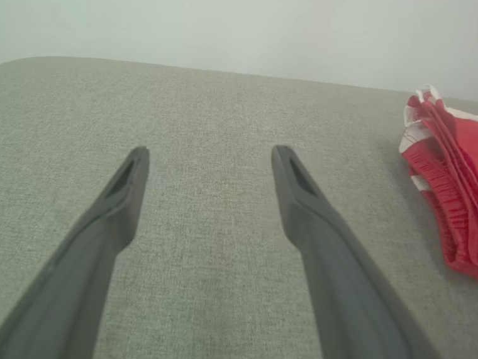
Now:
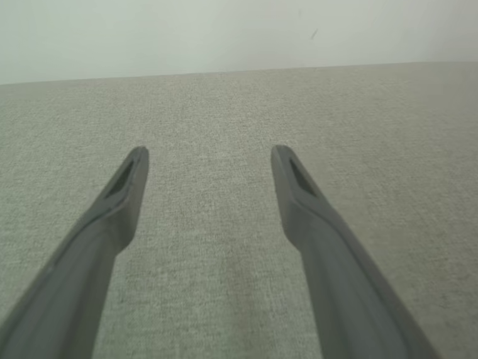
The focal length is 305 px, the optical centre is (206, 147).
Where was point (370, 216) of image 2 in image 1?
[366, 181]
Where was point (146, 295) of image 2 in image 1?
[213, 194]
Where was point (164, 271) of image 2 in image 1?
[225, 184]
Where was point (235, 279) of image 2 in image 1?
[270, 196]
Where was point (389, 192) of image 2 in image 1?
[384, 170]
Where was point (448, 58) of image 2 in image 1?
[470, 99]
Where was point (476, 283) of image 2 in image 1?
[432, 229]
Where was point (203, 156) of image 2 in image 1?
[253, 127]
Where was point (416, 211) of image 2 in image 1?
[401, 184]
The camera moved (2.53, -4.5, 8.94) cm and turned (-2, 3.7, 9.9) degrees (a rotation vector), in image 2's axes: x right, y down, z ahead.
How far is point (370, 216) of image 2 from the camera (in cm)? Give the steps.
In image 1: (366, 181)
Lens distortion: small
With the camera's turn undone = (366, 181) rotated by (2, -3.7, -9.9) degrees = (344, 144)
Disparity in y = 144 - 216 = -72 px
Pixels from centre = 144 - 147 = -3 px
Depth = (focal length * move down - pixels from centre * move ahead) / disparity = (305 * (-4.5) - (-3) * 8.94) / (-72) = (-1372.5 - (-26.82)) / (-72) = -1345.68 / (-72) = 18.7 cm
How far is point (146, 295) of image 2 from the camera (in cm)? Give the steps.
In image 1: (213, 194)
Lens distortion: small
With the camera's turn undone = (213, 194) rotated by (2, -3.7, -9.9) degrees = (200, 183)
Disparity in y = 183 - 295 = -112 px
Pixels from centre = 183 - 147 = 36 px
Depth = (focal length * move down - pixels from centre * move ahead) / disparity = (305 * (-4.5) - 36 * 8.94) / (-112) = (-1372.5 - 321.84) / (-112) = -1694.34 / (-112) = 15.1 cm
